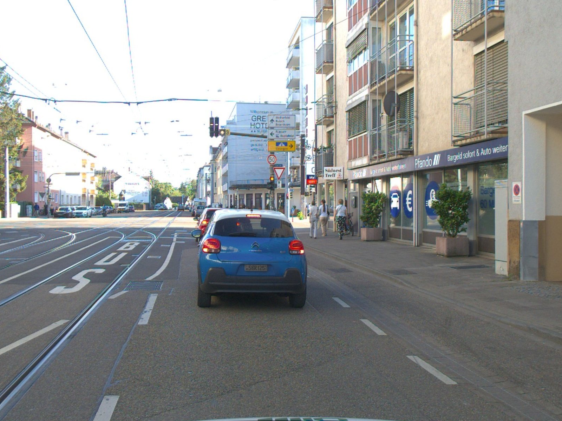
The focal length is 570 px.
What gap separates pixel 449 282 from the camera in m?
11.2

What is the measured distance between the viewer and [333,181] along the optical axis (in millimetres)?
30834

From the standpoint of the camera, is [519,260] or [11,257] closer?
[519,260]

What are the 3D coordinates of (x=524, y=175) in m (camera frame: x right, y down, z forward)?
(4.68, -0.65, 10.97)

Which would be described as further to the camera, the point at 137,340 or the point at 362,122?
the point at 362,122

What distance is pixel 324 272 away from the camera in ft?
46.0

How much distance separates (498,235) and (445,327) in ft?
17.0

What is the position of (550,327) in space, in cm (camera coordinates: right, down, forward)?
(331, 136, 702)

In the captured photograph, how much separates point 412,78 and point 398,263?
7987 mm

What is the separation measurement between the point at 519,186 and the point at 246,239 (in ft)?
19.5

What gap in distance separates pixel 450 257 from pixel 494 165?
8.99ft

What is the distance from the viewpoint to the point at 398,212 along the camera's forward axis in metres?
21.6

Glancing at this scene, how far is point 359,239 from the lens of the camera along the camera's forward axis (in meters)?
23.8

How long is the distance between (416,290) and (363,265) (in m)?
3.90

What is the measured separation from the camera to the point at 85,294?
9797 millimetres

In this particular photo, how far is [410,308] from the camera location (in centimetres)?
887

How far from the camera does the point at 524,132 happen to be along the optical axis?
1098cm

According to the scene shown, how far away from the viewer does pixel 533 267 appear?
35.8 feet

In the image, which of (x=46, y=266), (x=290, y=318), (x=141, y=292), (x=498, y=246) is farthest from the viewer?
(x=46, y=266)

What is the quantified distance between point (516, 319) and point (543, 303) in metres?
1.18

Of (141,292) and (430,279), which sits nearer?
(141,292)

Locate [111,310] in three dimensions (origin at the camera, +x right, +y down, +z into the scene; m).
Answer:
(-2.54, 1.42, 8.45)

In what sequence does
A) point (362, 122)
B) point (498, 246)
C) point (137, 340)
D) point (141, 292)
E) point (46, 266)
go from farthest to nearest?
point (362, 122) → point (46, 266) → point (498, 246) → point (141, 292) → point (137, 340)
